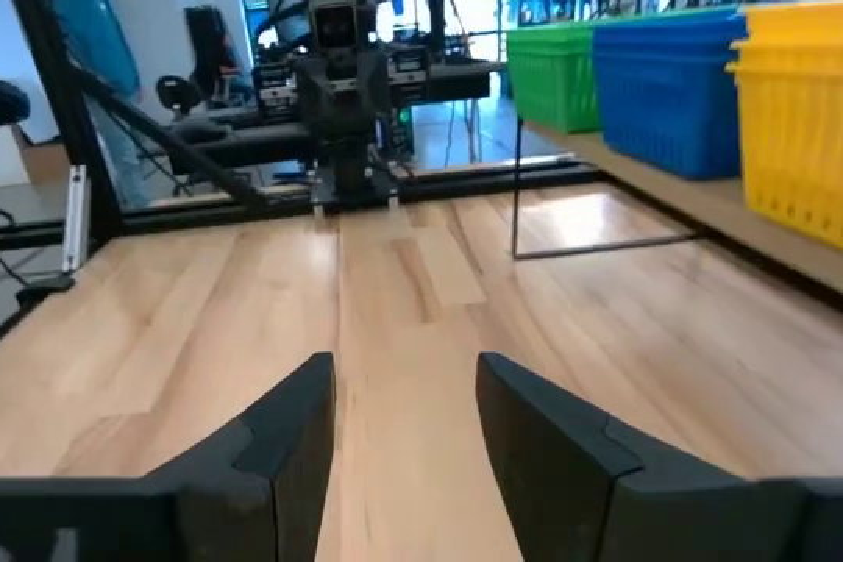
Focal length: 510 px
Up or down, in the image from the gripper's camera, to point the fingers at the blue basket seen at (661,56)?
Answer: up
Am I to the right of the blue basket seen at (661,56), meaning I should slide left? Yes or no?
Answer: no
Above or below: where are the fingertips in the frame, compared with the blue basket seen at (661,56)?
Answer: below
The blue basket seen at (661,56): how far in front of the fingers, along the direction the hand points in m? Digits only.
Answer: 0.180
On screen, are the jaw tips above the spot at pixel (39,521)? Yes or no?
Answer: yes
